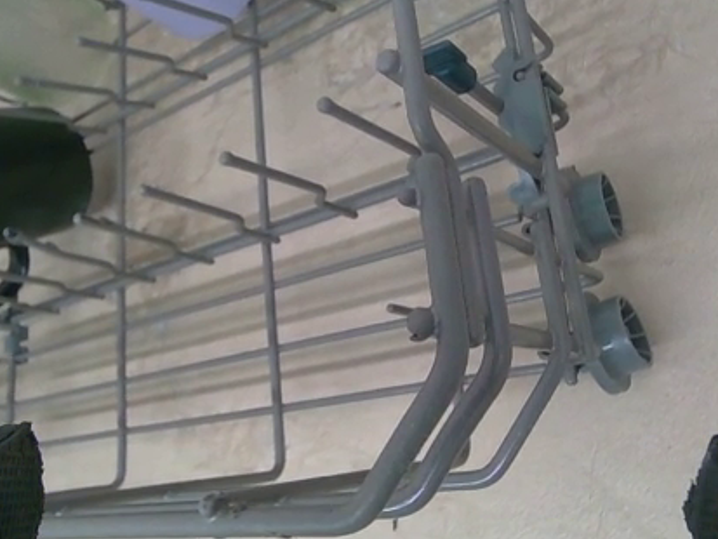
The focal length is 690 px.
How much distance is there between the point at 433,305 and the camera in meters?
0.124

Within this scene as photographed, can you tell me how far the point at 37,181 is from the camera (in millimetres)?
381

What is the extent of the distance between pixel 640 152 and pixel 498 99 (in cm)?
8.6

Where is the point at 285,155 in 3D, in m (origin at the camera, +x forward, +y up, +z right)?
(0.369, 0.062, -0.039)

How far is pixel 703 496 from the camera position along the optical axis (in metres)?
0.090

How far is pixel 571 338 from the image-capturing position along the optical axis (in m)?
0.189

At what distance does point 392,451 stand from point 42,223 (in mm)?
338

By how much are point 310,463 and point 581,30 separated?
230 mm

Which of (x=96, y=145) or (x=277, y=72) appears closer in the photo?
(x=277, y=72)

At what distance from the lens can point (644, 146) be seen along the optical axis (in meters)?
0.261

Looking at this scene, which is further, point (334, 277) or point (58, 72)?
point (58, 72)

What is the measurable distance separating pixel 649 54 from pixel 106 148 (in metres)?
0.347

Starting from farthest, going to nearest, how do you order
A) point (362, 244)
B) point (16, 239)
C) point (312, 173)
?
point (16, 239), point (312, 173), point (362, 244)

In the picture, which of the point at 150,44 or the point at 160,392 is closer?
the point at 160,392

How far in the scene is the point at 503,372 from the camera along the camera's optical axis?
0.137 m

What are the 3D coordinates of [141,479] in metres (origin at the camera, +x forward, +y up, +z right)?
(0.395, -0.119, -0.124)

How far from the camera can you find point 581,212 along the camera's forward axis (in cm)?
24.0

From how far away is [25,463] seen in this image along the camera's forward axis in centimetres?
9.1

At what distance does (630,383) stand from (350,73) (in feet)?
0.667

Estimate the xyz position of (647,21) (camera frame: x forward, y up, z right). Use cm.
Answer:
(26.7, 9.9, 11.5)

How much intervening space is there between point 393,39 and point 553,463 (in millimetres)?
211

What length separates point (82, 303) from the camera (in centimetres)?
45.2

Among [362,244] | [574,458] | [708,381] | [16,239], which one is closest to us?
[708,381]
